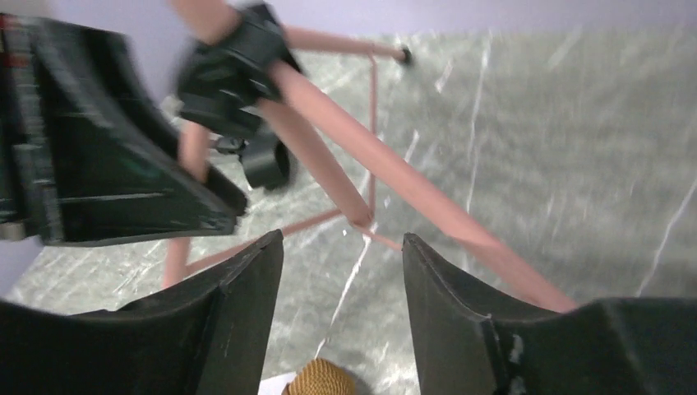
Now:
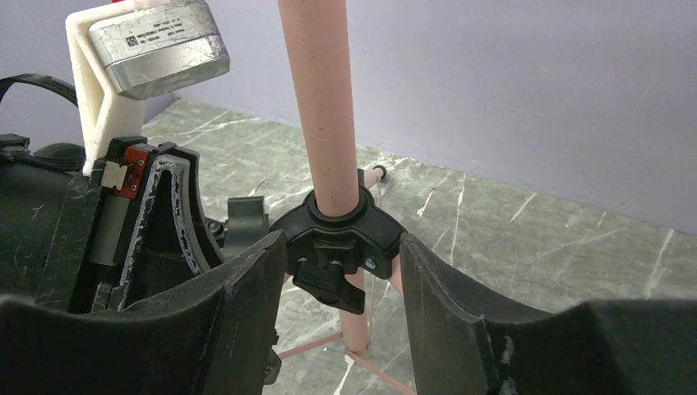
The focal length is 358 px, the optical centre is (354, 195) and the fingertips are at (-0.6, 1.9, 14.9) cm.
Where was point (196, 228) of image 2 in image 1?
[125, 102]
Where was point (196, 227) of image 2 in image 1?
[126, 101]
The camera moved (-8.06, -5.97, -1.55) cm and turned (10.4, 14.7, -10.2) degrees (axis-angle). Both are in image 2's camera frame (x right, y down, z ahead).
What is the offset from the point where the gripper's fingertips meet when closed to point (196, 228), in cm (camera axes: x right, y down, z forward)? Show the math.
Match in image 1: (125, 102)
Lens distortion: small
Corrected for the turn = (125, 102) rotated by (-10.4, -14.7, 10.2) degrees = (3, 102)
Parallax in x = 3 - 196 = -193 px
Pixels from centre = 3 - 354 = -351 px
Depth = (focal length * move right - pixels from centre * move ahead) / parallax = (358 * (-8.06) - (-351) * (-1.55)) / (-193) = (-2885.48 - 544.05) / (-193) = -3429.53 / (-193) = 17.8 cm
Right of the camera = (x - centre x) * depth / focal length = (196 - 354) * 17.8 / 358 = -7.9 cm
Down from the camera = (y - centre y) * depth / focal length = (228 - 195) * 17.8 / 358 = 1.6 cm
From the fingertips = (right, down, depth) - fingertips = (-7.9, 1.6, 17.8) - (-0.6, 1.9, 14.9) = (-7.3, -0.3, 2.9) cm
Between the fingers? no
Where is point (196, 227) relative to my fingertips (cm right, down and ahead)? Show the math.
Match in image 1: (126, 101)
Lens distortion: small
Corrected for the turn = (126, 101) rotated by (-10.4, -14.7, 10.2) degrees = (5, 101)
Parallax in x = 5 - 196 = -191 px
Pixels from centre = 5 - 354 = -349 px
Depth = (focal length * move right - pixels from centre * move ahead) / parallax = (358 * (-8.06) - (-349) * (-1.55)) / (-191) = (-2885.48 - 540.95) / (-191) = -3426.43 / (-191) = 17.9 cm
Right of the camera = (x - centre x) * depth / focal length = (196 - 354) * 17.9 / 358 = -7.9 cm
Down from the camera = (y - centre y) * depth / focal length = (227 - 195) * 17.9 / 358 = 1.6 cm
From the fingertips = (right, down, depth) - fingertips = (-7.9, 1.6, 17.9) - (-0.6, 1.9, 14.9) = (-7.3, -0.3, 3.0) cm
Between the fingers? no
